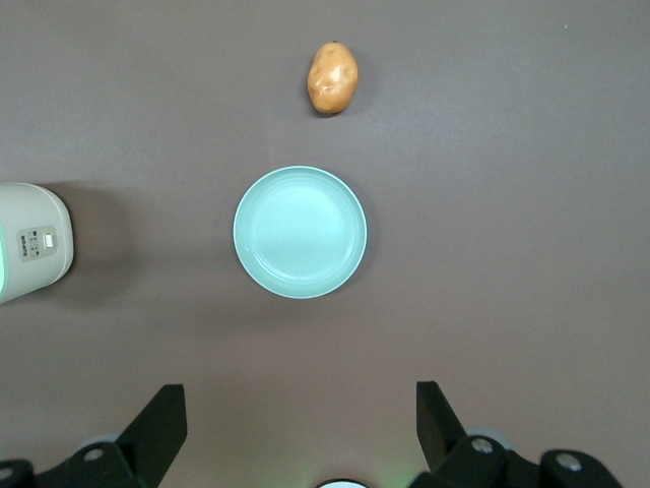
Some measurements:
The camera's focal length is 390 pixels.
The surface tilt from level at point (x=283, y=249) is 1°.
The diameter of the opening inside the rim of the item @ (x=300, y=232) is 0.182m.
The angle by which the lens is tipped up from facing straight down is 10°.
